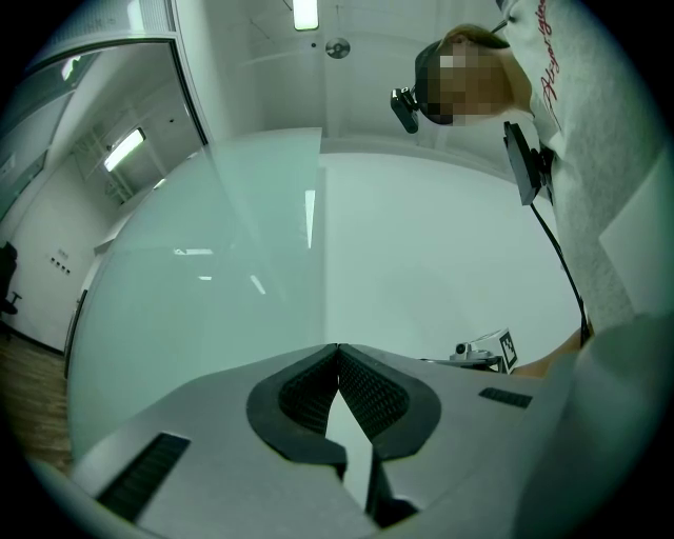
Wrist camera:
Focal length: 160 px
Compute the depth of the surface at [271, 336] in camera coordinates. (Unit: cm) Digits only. 48.2
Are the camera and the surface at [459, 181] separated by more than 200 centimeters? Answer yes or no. No
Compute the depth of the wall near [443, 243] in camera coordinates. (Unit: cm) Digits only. 69.0
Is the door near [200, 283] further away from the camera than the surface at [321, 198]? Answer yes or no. No
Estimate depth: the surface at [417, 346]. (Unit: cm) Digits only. 47.4
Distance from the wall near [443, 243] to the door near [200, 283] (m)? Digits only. 1.138
